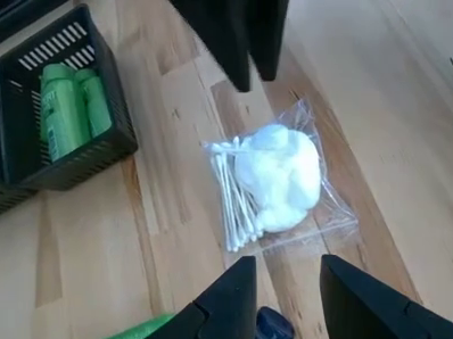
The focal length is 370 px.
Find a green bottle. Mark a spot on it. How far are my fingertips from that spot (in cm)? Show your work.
Where the fingertips would meet: pixel (294, 268), depth ≈ 10.9 cm
Green bottle: pixel (65, 130), depth ≈ 31.3 cm
Forward = object depth - fingertip depth = 31.3 - 10.9 = 20.4 cm
Right of the fingertips ≈ -17.6 cm
Down from the fingertips ≈ -8.3 cm
Total distance = √(forward² + right² + down²) = √(20.4² + (-17.6)² + (-8.3)²) = 28.2 cm
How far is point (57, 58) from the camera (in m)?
0.369
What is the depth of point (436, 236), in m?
0.238
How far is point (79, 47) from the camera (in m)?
0.367
